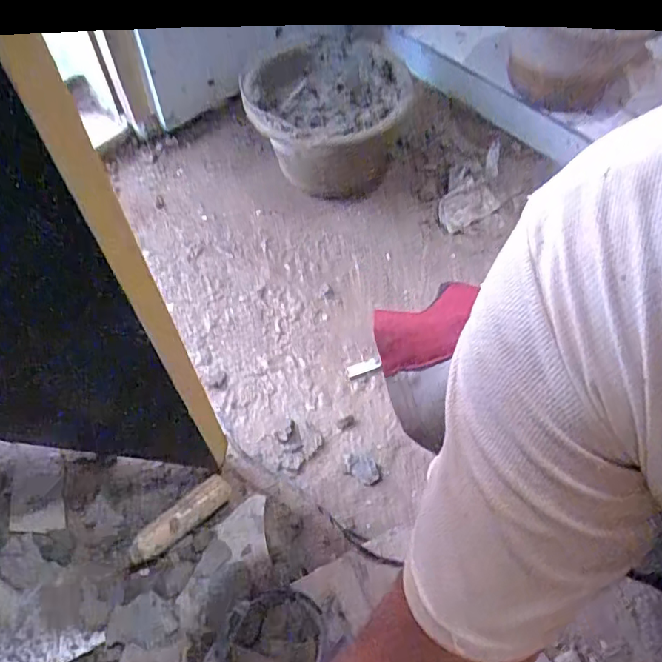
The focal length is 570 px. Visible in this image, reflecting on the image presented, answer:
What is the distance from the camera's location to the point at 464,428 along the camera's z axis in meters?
0.27

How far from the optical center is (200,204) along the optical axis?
3.166ft

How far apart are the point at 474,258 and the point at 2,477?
731 millimetres

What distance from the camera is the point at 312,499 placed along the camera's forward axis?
0.69 meters

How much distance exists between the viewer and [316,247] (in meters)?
0.90

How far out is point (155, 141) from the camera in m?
1.06

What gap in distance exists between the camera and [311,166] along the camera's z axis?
2.875ft

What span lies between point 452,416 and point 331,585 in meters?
0.39

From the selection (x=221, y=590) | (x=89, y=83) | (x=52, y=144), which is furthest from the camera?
(x=89, y=83)

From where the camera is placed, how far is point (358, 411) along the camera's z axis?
0.75 meters

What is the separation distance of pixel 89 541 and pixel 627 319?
649 mm

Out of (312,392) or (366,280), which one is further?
(366,280)

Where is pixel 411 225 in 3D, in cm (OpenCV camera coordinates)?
(12.9, -16.9, 90.9)

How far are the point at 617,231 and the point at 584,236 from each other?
0.01 meters

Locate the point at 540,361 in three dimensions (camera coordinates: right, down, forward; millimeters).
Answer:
(84, 12, 227)

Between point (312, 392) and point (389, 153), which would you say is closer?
point (312, 392)

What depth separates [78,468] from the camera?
710 millimetres

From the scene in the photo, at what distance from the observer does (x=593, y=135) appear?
941mm

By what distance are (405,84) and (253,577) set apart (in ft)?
2.36

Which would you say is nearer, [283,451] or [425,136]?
[283,451]

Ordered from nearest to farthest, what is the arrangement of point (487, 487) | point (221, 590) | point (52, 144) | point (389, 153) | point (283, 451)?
point (487, 487) < point (52, 144) < point (221, 590) < point (283, 451) < point (389, 153)

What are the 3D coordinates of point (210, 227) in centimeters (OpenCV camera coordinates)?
(-19.7, -16.9, 92.9)

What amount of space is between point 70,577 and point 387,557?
0.35 metres
